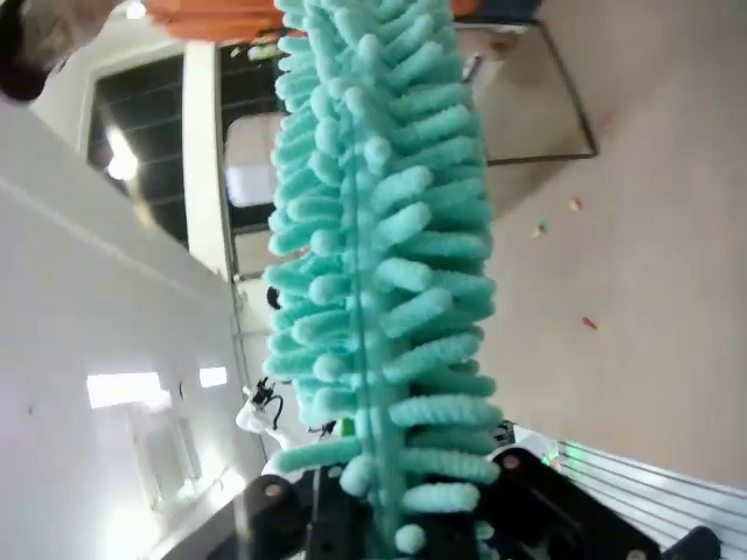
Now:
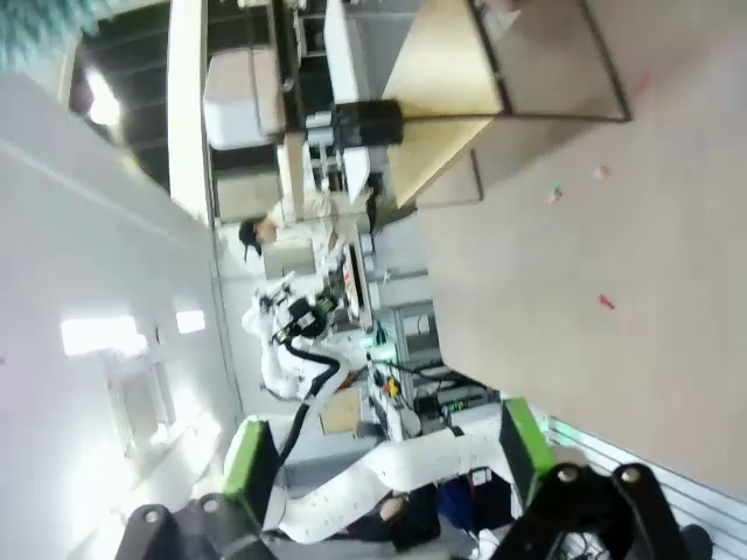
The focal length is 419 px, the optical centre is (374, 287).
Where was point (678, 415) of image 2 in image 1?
[664, 421]
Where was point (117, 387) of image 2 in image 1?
[142, 441]
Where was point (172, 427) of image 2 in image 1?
[198, 482]
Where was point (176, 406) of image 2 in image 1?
[202, 461]
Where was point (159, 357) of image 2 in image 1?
[183, 412]
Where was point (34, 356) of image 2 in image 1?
[59, 407]
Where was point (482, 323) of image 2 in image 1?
[489, 358]
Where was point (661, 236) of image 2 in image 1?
[630, 257]
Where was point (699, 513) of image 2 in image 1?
[706, 518]
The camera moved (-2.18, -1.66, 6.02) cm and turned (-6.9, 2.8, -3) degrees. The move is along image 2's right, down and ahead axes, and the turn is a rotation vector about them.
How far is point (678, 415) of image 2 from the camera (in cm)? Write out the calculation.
In image 1: (664, 421)
Lens distortion: too large to triangulate
Depth by eye ≈ 34.2 cm
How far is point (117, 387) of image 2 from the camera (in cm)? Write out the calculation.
In image 1: (142, 441)
Lens distortion: too large to triangulate
Depth by eye ≈ 265.6 cm
